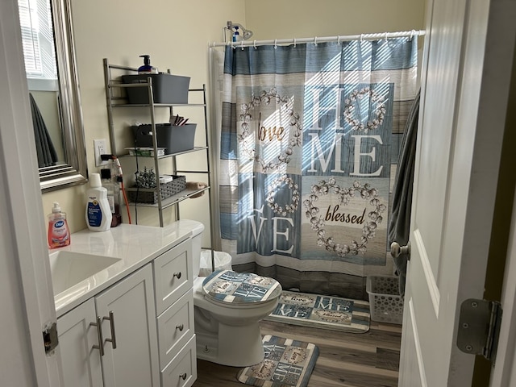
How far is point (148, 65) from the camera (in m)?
1.99
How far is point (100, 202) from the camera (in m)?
1.82
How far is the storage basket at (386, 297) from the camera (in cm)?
274.4
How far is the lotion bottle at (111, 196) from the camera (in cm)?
194.6
